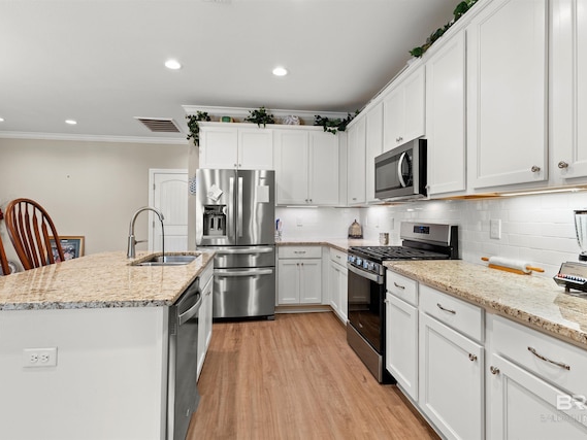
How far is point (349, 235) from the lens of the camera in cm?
453

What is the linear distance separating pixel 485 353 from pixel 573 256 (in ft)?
2.30

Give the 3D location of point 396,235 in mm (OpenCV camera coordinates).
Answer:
(1091, 164, 3473)

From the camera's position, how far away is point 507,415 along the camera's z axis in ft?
3.98

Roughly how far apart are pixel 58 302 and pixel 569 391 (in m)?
1.64

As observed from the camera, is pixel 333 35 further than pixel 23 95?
No

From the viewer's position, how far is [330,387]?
2286 mm

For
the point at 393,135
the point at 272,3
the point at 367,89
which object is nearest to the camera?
the point at 272,3

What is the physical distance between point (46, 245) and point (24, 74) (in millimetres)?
2111

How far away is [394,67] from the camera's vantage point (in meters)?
3.08

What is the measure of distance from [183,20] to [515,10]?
2050mm

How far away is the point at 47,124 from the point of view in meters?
4.94

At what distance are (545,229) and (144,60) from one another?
3.27m

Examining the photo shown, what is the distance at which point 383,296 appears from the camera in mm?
2284

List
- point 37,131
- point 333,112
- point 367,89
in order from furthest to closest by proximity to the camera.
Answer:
1. point 37,131
2. point 333,112
3. point 367,89

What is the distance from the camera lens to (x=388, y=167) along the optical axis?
2.80 metres

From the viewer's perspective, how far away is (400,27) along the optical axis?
2.42 m

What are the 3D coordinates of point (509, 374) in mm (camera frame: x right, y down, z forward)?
(789, 566, 1200)

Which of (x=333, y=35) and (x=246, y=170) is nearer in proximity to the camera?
(x=333, y=35)

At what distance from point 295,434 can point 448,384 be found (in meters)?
0.86

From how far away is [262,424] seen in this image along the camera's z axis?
1897 millimetres

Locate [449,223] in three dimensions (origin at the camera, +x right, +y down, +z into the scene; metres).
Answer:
(1.22, 0.02, 2.57)

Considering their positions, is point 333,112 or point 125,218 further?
point 125,218
